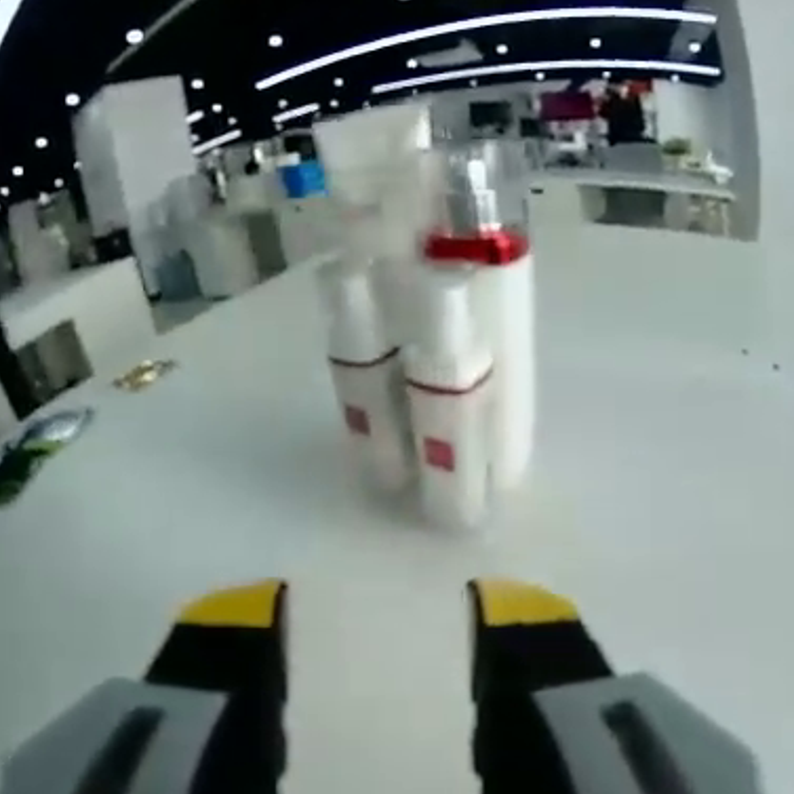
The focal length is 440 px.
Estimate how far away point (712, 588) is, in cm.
13.2
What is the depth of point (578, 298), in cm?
42.8
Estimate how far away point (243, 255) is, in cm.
348.6
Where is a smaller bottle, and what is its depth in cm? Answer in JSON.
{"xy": [447, 361], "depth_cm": 15.1}
